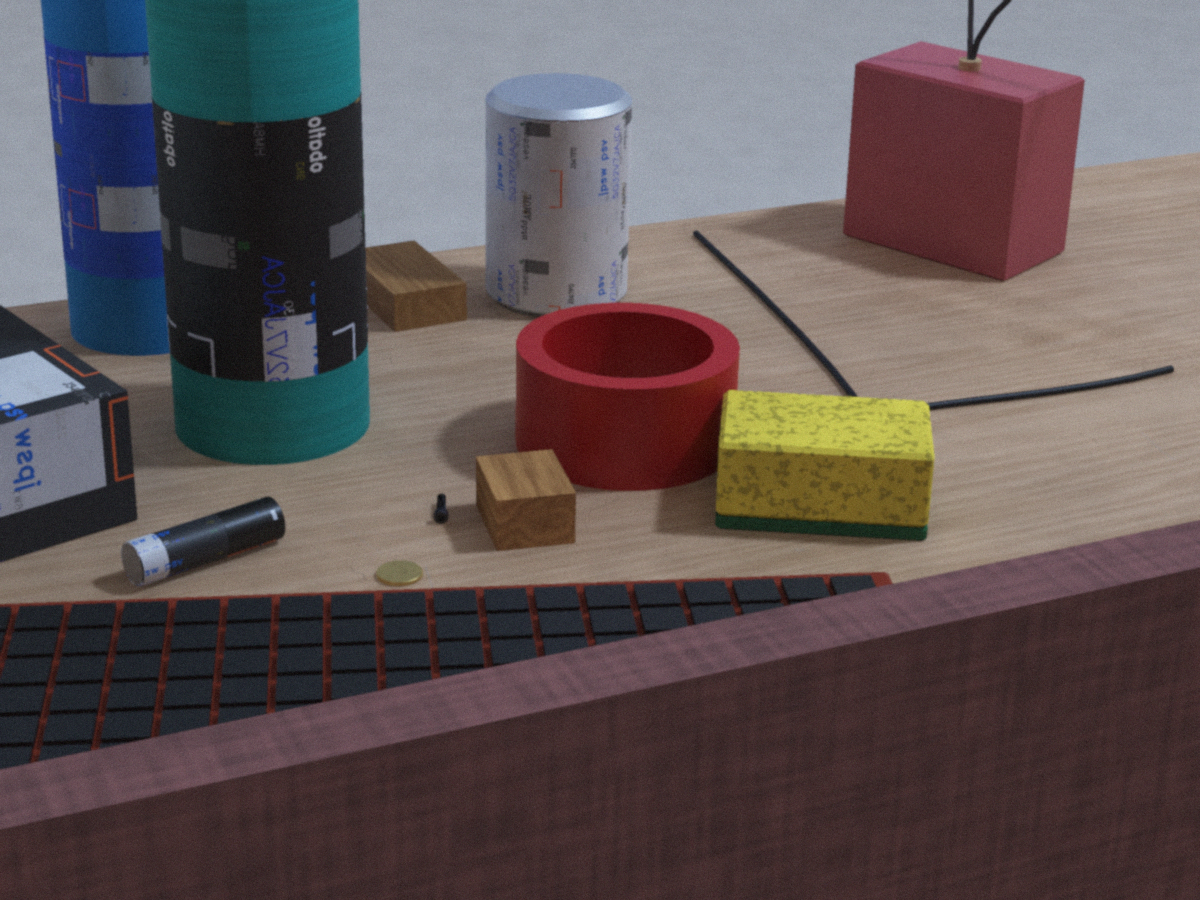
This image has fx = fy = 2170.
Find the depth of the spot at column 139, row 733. 0.722 metres.
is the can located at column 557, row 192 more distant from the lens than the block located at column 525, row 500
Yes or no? Yes.
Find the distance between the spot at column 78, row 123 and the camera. 1.007 metres.
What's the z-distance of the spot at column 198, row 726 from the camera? 0.727 metres.
